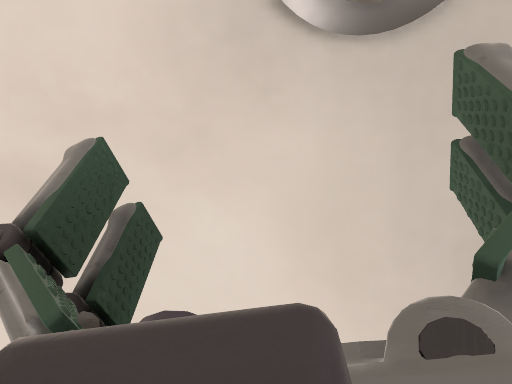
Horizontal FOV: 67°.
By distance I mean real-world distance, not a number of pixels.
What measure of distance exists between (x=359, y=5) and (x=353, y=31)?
0.043 feet

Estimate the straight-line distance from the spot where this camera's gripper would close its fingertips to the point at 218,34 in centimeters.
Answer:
11.0

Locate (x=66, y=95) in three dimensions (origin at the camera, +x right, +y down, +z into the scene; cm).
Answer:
(-11.7, -5.9, 23.7)

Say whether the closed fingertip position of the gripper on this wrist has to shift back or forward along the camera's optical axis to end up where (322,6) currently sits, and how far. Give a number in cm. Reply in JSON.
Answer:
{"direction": "forward", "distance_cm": 5.2}

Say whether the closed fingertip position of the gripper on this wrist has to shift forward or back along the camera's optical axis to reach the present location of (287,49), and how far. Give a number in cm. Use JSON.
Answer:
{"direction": "forward", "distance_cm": 7.8}

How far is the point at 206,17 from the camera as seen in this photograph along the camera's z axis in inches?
8.07

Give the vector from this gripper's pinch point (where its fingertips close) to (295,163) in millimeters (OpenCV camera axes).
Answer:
(18, -9, 126)

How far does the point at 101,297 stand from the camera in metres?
0.117

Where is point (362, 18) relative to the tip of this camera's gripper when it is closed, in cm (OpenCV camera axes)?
(4.4, -7.5, 5.5)

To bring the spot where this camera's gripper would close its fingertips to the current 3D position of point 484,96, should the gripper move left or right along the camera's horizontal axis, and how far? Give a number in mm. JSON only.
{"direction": "right", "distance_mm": 48}

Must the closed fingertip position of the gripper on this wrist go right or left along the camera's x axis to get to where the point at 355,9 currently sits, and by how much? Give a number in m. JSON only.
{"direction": "right", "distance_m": 0.040}

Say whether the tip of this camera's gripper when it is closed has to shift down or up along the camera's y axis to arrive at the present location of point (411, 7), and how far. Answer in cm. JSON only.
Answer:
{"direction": "up", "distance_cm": 7.9}

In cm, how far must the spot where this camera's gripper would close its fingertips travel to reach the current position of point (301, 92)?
10.7

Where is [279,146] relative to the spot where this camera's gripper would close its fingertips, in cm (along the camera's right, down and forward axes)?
(0.7, -1.9, 11.8)

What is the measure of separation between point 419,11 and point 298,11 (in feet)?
0.194

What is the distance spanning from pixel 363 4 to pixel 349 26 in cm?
1.2

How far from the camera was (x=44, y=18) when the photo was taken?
209mm

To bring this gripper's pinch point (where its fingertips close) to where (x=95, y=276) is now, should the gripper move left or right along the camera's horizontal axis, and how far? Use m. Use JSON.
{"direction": "left", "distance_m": 0.060}

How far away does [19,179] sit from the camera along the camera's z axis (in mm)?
280

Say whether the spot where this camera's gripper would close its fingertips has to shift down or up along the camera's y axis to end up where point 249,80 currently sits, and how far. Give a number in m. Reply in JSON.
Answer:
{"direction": "up", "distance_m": 0.055}
